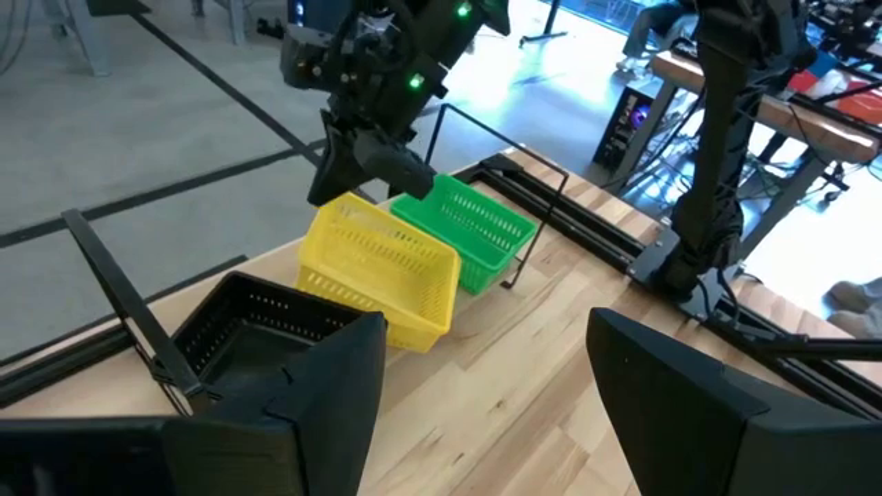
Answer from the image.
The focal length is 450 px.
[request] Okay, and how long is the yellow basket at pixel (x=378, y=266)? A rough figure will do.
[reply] About 16 centimeters.
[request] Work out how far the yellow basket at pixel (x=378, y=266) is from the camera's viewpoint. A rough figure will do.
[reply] About 51 centimeters.
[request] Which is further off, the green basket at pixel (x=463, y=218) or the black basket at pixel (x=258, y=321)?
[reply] The green basket.
